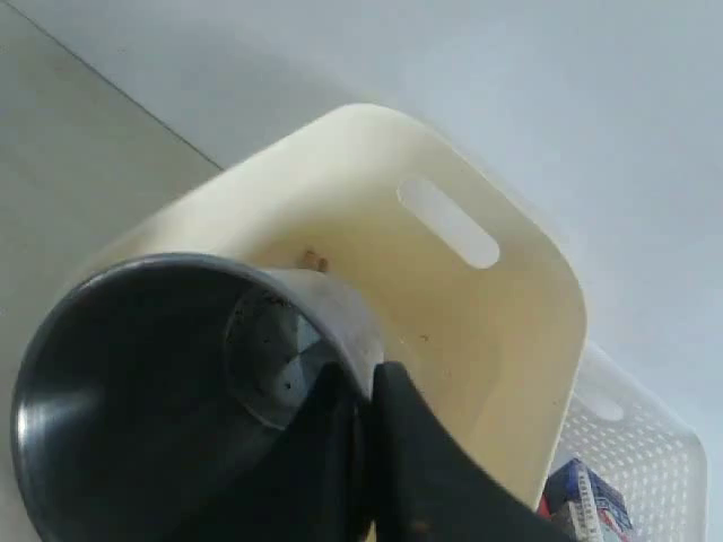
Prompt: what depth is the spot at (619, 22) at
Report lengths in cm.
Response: 25.8 cm

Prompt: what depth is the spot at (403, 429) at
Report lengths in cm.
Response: 8.8 cm

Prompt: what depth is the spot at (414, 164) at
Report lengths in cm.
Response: 33.8 cm

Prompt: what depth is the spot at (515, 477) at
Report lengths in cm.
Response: 23.2 cm

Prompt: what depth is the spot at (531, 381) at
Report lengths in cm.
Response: 28.7 cm

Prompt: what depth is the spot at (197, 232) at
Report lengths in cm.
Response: 24.4 cm

